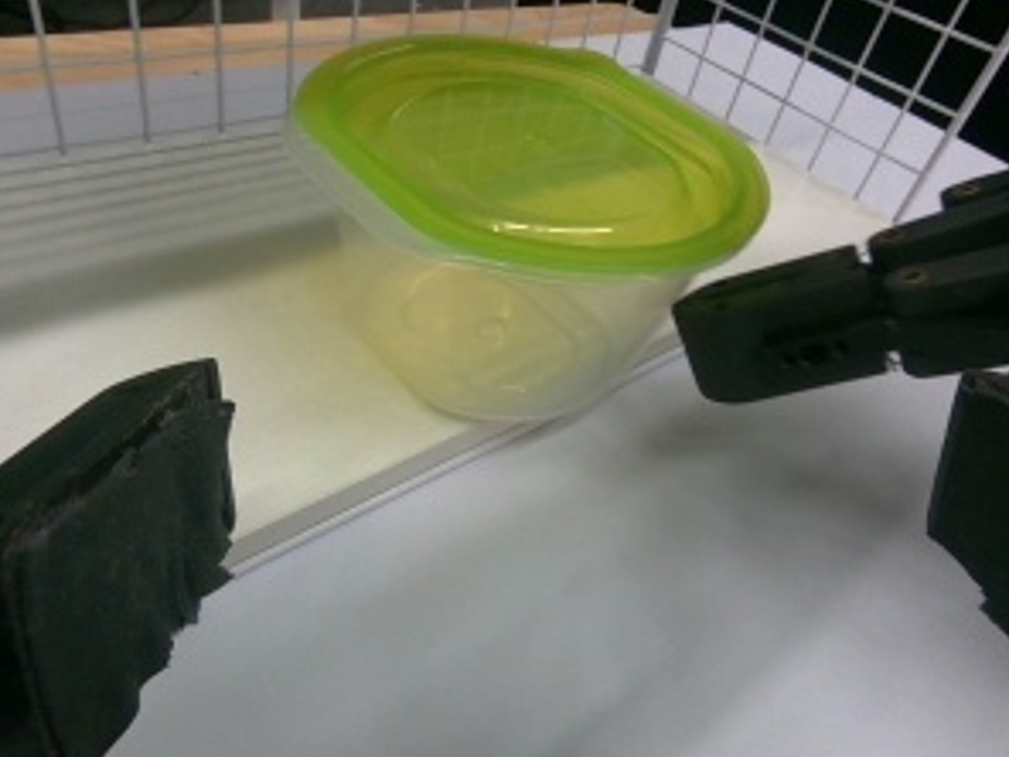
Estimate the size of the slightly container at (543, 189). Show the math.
Physical size ≈ 10.0 cm
Edge pixels: (350, 51), (650, 334)
Size in pixels = √((650 − 350)² + (334 − 51)²) = 412 px
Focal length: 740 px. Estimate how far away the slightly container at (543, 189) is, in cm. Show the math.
Depth = focal length × physical size / size in pixels = 740 × 10.0 / 412 = 18.0 cm
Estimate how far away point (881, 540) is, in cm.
20.4
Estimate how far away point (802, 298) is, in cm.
14.8
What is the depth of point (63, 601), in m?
0.060
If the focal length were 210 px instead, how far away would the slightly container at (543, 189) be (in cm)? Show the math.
Depth = focal length × physical size / size in pixels = 210 × 10.0 / 412 = 5.1 cm
